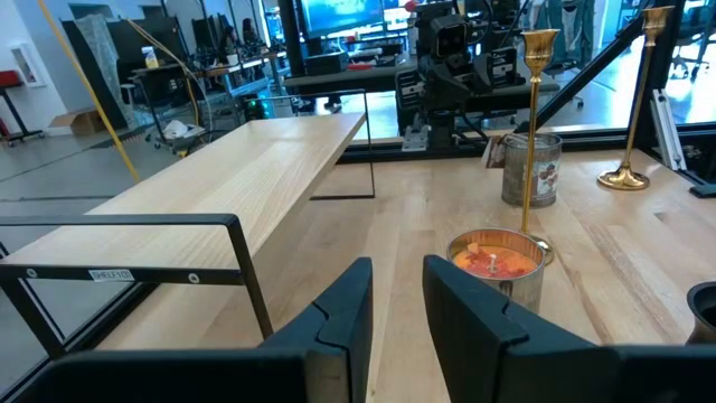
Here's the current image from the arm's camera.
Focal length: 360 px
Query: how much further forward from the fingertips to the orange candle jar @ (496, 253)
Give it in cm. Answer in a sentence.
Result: For the fingertips to be even with the orange candle jar @ (496, 253), the arm must advance 18.4 centimetres.
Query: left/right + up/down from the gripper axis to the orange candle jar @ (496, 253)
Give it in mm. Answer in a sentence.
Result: Aligning the claw with the orange candle jar @ (496, 253) in the tool frame takes 106 millimetres right and 91 millimetres down.
